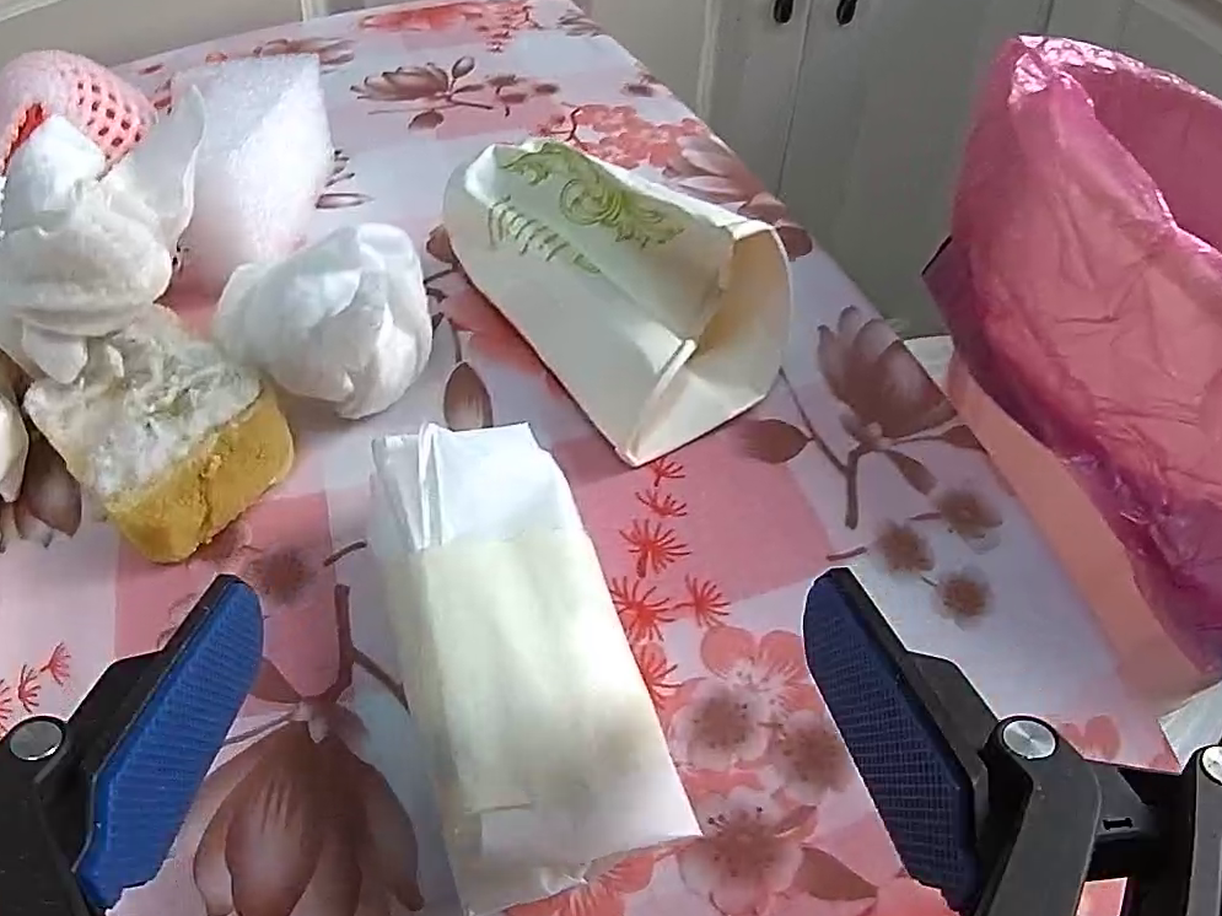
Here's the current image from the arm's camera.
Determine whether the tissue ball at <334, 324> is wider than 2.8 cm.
yes
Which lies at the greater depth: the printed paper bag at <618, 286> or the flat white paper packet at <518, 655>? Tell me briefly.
The printed paper bag, I'd say.
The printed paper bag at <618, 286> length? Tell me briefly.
close to 9.7 cm
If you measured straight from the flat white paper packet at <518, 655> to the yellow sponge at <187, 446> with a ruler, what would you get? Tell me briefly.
approx 8.7 cm
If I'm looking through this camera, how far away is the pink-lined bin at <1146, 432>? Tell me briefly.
About 15.4 cm from the camera.
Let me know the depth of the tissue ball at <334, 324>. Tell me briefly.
About 16.5 cm.
